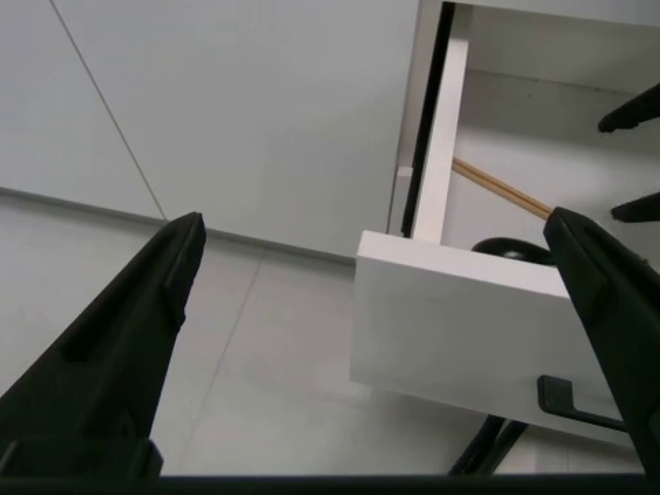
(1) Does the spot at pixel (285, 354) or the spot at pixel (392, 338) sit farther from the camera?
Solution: The spot at pixel (285, 354) is the farther one.
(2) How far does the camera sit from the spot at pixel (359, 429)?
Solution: It's 705 mm away.
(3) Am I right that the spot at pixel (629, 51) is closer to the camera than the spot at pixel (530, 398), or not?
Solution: No.
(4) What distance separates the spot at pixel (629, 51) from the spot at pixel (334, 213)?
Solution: Around 428 mm, point to point.
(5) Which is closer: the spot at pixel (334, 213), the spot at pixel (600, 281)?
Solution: Going with the spot at pixel (600, 281).
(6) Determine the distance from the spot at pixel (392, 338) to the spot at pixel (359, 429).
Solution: Approximately 456 mm.
